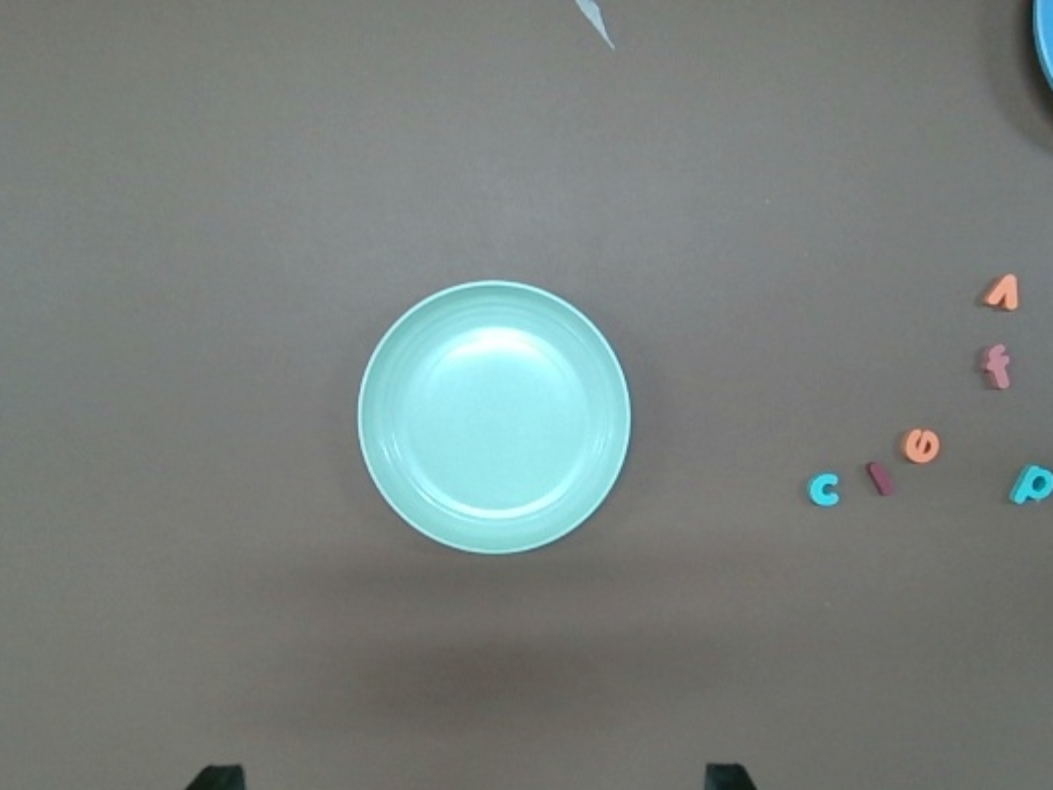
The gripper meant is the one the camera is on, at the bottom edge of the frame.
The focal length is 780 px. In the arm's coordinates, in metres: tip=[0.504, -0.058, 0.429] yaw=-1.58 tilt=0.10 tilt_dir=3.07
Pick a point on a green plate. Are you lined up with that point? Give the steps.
Green plate: pixel (495, 409)
Going straight down, the gripper lands at: (516, 466)
Error right in the picture: about -0.014 m
Error up in the picture: about 0.043 m
Picture right, in the arm's axes = (cos(yaw), sin(yaw)) = (cos(-1.58), sin(-1.58)) = (-0.009, -1.000)
Picture up, in the arm's axes = (-sin(yaw), cos(yaw)) = (1.000, -0.009)
Move = error right * picture right + error up * picture up = -0.014 * (-0.009, -1.000) + 0.043 * (1.000, -0.009) = (0.043, 0.014) m
Target = tip + move = (0.504, -0.058) + (0.043, 0.014) = (0.547, -0.044) m
Distance to move = sqrt(0.043^2 + 0.014^2) = 0.045 m
Lined up (within 0.02 m)? 0.045 >= 0.02, so no
